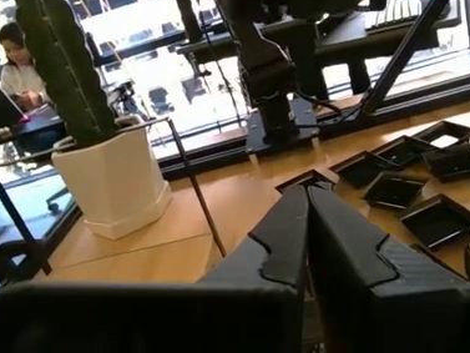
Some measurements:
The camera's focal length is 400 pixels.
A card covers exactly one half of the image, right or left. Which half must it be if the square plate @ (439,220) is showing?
left

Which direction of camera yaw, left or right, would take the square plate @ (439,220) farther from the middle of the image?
left

